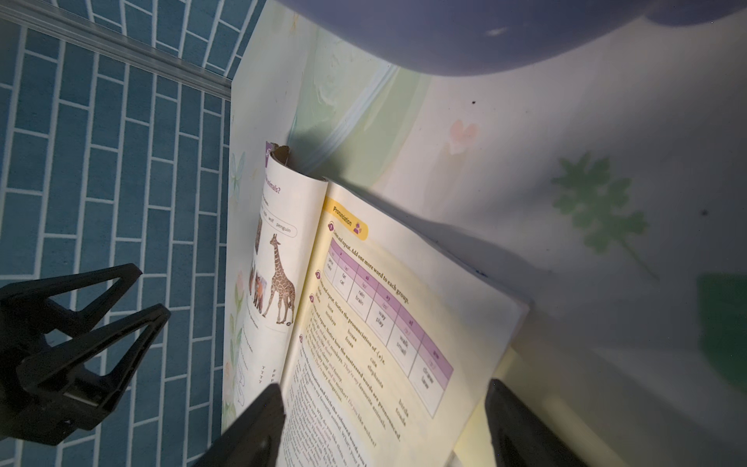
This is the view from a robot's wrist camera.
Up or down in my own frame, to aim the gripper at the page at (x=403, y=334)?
down

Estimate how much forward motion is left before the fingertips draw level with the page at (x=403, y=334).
4.8 centimeters

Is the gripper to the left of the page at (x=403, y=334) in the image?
yes

